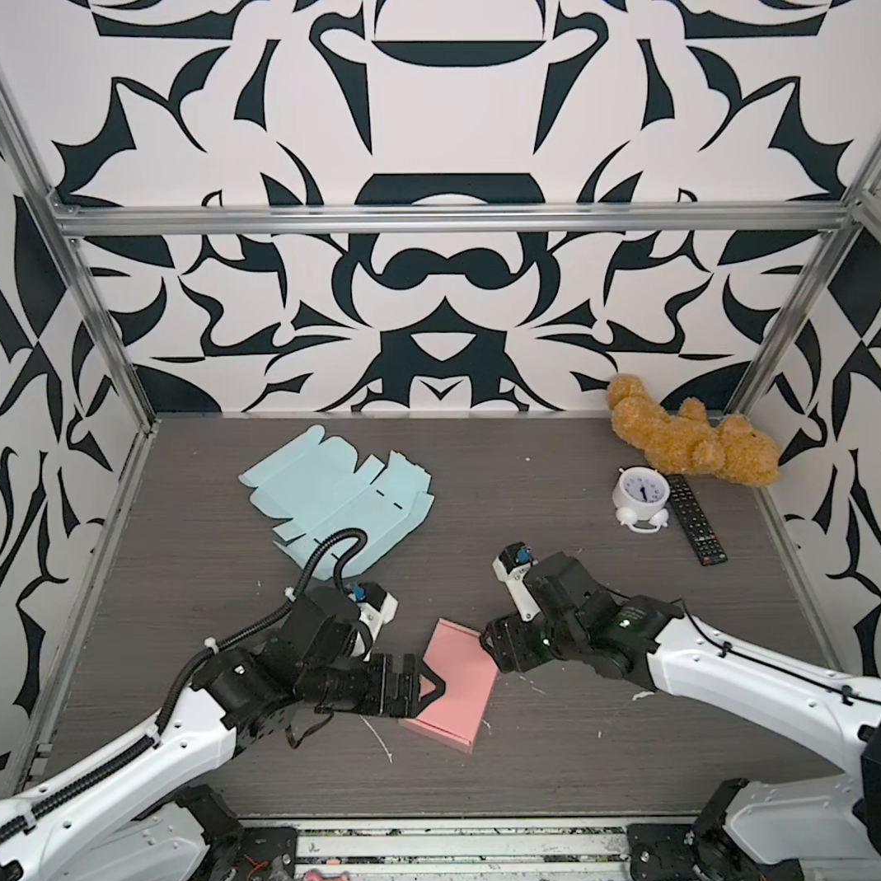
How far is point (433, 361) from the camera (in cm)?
119.9
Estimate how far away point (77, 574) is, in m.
1.056
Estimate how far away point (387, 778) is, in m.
0.821
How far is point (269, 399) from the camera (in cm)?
125.2
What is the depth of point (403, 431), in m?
1.259
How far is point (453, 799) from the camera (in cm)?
80.5
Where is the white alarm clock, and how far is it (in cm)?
(641, 493), 109.0 cm
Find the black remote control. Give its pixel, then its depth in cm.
(708, 548), 103.8 cm
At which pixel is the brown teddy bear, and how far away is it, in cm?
(686, 439), 108.8 cm
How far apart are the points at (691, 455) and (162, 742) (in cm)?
91.2
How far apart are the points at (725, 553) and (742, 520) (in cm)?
8.7
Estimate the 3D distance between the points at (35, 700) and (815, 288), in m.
1.389
